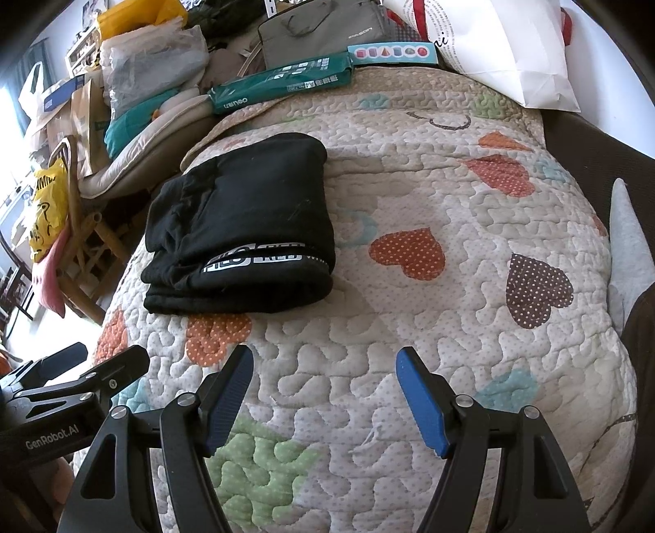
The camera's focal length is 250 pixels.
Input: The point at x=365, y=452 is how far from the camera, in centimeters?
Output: About 11.7cm.
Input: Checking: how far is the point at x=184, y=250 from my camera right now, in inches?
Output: Estimated at 6.7in.
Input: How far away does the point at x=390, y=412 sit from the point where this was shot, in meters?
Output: Its depth is about 0.130m.
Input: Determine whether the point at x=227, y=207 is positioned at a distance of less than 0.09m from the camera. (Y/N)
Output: N.
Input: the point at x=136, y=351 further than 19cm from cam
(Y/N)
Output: N.
